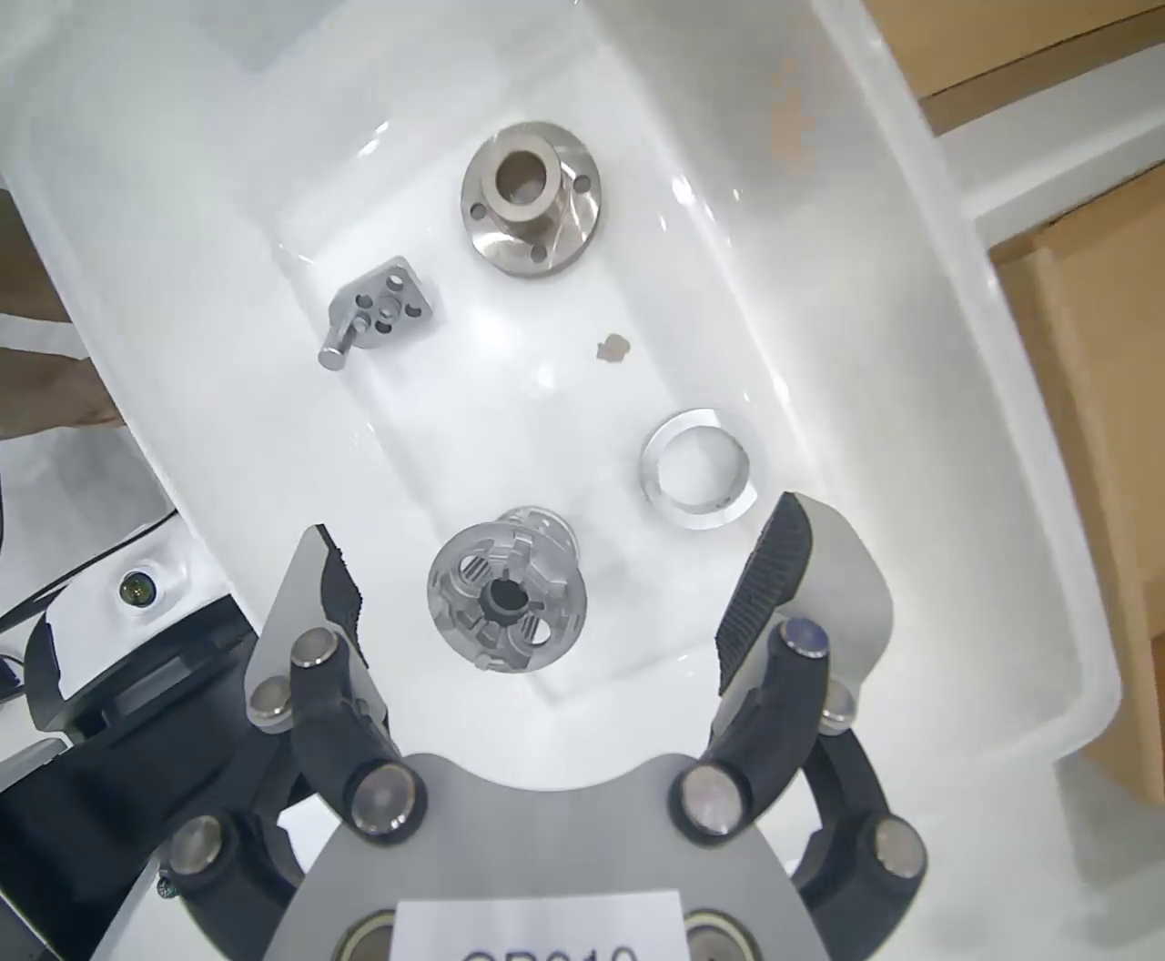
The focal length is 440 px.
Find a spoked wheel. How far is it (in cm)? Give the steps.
Position in the image: (504, 601)
Edge pixels: (430, 607), (582, 579)
Span in the image = √((582 - 430)² + (607 - 579)²) = 155 px
Physical span ≈ 5.7 cm
Depth = focal length × physical span / span in the image = 440 × 5.7 / 155 = 16.2 cm
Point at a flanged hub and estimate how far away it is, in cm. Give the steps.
Position in the image: (530, 211)
Edge pixels: (489, 262), (573, 136)
Span in the image = √((573 - 489)² + (262 - 136)²) = 151 px
Physical span ≈ 6.2 cm
Depth = focal length × physical span / span in the image = 440 × 6.2 / 151 = 18.1 cm
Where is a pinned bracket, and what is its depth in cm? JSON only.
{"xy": [381, 304], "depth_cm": 18.5}
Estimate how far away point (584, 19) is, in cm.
16.5
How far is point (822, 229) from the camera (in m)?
0.175
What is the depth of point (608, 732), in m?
0.224
